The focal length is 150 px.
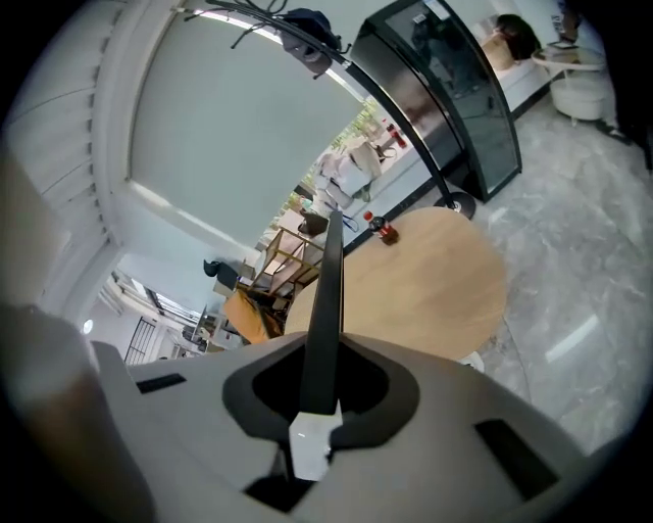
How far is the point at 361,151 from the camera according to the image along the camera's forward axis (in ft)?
2.782

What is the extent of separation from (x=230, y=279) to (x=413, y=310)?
169.8cm

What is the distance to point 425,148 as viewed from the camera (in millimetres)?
563

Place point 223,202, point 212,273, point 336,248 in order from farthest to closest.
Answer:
point 212,273 > point 223,202 > point 336,248

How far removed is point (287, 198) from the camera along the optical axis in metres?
1.302

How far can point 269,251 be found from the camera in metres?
1.175

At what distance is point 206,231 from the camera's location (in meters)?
1.425

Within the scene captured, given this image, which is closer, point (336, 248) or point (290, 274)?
point (336, 248)

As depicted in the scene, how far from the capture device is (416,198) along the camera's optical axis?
1063 millimetres

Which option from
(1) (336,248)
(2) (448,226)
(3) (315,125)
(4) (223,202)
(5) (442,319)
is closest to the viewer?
(1) (336,248)

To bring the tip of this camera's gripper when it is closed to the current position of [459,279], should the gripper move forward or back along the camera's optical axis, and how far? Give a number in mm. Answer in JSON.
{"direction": "forward", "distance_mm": 198}

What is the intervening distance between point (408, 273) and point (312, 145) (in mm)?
1086

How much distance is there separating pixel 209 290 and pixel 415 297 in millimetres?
2631

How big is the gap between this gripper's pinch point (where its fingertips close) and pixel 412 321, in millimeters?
355

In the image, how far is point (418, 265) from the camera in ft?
1.365

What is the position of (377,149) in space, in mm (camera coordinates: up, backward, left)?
(773, -936, -350)

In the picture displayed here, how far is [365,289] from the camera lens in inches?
21.22

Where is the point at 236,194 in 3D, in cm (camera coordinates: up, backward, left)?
(58.7, -123.5, 83.6)

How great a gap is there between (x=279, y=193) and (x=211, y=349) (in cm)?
317.8

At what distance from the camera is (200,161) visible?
0.971m

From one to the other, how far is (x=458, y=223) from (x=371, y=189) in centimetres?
76.8

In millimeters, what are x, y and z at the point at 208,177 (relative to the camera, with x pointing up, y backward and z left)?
(728, -1084, 1063)

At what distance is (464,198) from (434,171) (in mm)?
336

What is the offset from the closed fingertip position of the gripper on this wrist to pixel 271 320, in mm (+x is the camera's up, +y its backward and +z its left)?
(-392, -931, 395)

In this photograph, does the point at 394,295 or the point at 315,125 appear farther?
the point at 315,125

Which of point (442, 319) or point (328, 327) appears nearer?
point (328, 327)

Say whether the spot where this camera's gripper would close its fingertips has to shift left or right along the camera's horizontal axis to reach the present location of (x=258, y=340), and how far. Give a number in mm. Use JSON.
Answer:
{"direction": "left", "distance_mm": 515}
